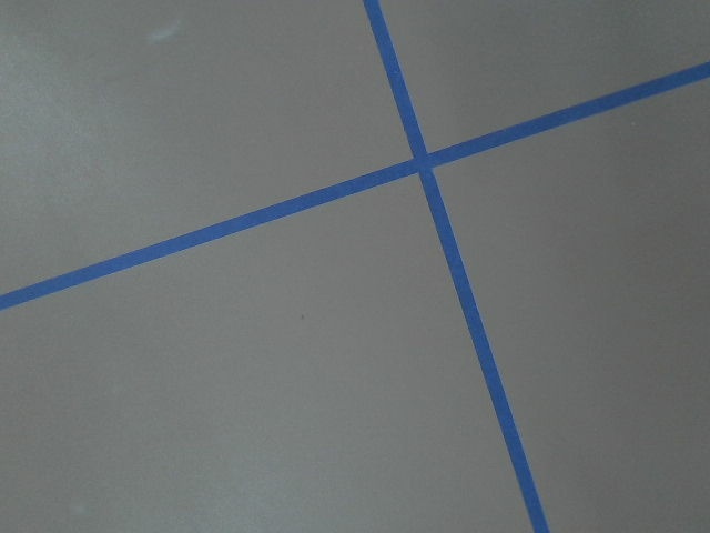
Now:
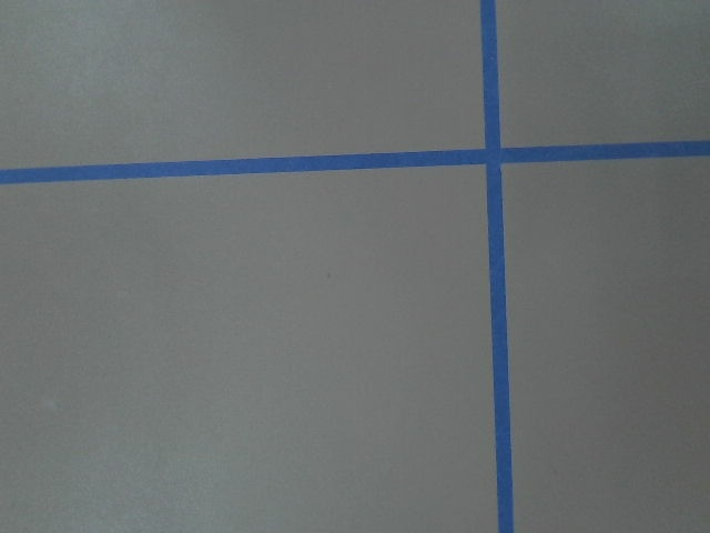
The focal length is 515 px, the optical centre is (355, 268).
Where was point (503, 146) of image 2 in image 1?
[429, 151]
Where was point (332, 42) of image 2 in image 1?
[243, 100]
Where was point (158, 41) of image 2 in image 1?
[82, 145]
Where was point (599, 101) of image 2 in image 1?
[507, 84]
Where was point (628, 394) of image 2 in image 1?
[611, 349]
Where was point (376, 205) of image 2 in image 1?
[328, 240]
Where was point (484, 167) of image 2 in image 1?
[417, 175]
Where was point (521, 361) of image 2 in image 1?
[504, 346]
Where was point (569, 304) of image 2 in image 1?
[533, 281]
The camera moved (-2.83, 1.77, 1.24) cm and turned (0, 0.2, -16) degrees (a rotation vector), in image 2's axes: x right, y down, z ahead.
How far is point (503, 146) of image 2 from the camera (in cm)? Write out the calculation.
In image 1: (429, 151)
Lens distortion: small
Corrected for the turn = (429, 151) rotated by (0, -0.2, 16) degrees = (457, 176)
Disparity in x = 457 − 503 = -46 px
Pixels from centre = 457 − 355 = 102 px
Depth = (focal length × move right − pixels from centre × move ahead) / disparity = (515 × (-2.83) − 102 × 1.24) / (-46) = (-1457.45 − 126.48) / (-46) = -1583.93 / (-46) = 34.4 cm
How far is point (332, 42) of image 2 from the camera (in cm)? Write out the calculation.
In image 1: (243, 100)
Lens distortion: small
Corrected for the turn = (243, 100) rotated by (0, -0.2, 16) degrees = (292, 75)
Disparity in x = 292 − 332 = -40 px
Pixels from centre = 292 − 355 = -63 px
Depth = (focal length × move right − pixels from centre × move ahead) / disparity = (515 × (-2.83) − (-63) × 1.24) / (-40) = (-1457.45 − (-78.12)) / (-40) = -1379.33 / (-40) = 34.5 cm
